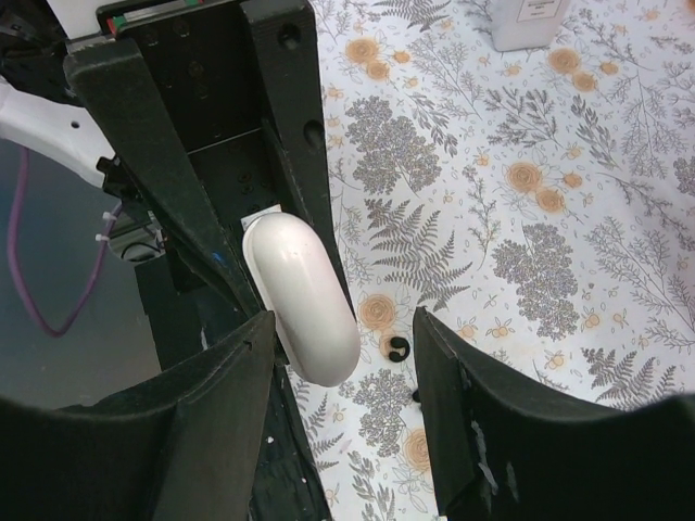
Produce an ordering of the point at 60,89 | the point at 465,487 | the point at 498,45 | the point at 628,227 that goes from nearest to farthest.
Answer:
the point at 465,487
the point at 60,89
the point at 628,227
the point at 498,45

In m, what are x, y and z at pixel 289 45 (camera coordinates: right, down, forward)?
(-0.019, -0.072, 0.138)

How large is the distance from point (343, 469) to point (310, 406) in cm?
7.0

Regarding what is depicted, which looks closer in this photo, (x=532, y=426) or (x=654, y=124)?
(x=532, y=426)

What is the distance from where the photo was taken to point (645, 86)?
527 mm

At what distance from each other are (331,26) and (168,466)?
65.4 cm

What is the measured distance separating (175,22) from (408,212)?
393 millimetres

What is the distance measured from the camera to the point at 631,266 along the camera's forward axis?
18.09 inches

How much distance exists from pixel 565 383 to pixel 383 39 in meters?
0.490

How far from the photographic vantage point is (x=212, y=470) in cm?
8.1

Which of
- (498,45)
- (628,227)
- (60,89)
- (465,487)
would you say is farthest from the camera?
(498,45)

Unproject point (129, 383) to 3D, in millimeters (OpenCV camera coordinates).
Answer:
(-242, 132, 470)

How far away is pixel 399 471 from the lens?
1.372 feet

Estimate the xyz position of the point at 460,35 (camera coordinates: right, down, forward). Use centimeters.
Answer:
(15.4, -31.4, 57.7)

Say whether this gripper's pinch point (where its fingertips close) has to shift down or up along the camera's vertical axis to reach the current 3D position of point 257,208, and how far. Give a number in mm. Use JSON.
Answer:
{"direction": "up", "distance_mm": 47}

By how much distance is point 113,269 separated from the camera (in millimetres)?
515

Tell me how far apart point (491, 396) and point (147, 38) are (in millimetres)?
139

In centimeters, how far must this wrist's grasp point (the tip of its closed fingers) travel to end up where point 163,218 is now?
7.6

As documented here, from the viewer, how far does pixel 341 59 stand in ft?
1.911

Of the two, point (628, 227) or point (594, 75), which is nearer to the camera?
point (628, 227)

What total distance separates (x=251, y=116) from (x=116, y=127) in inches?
2.10

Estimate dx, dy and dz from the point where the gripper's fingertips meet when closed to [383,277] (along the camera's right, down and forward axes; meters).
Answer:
(0.042, -0.006, 0.332)

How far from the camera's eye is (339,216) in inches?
20.03

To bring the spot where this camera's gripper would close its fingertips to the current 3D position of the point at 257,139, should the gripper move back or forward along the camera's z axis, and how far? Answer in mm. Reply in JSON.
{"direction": "forward", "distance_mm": 29}

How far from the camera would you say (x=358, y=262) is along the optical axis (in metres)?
0.489

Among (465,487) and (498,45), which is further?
(498,45)

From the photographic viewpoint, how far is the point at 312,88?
14.8 centimetres
